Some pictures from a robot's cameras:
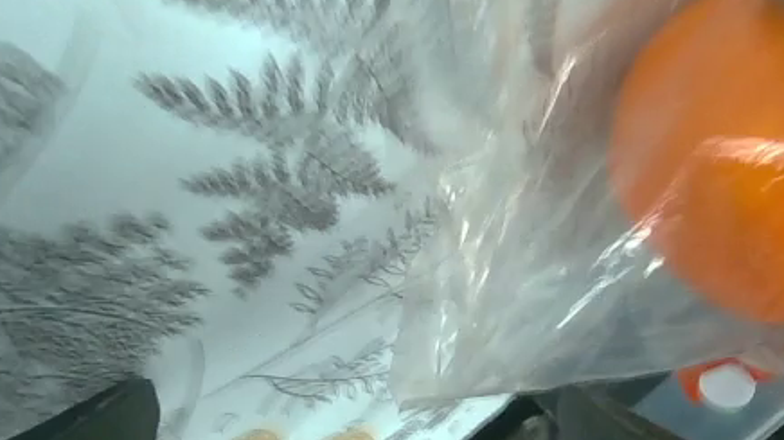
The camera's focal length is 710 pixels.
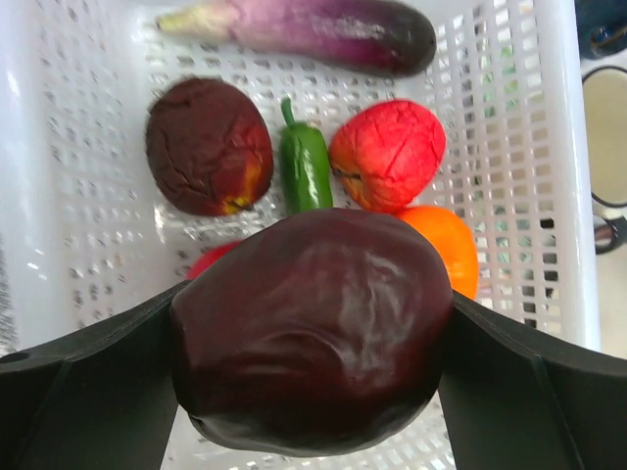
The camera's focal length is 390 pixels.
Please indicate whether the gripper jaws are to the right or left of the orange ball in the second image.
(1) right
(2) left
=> 2
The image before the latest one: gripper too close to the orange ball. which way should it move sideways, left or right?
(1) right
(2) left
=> 2
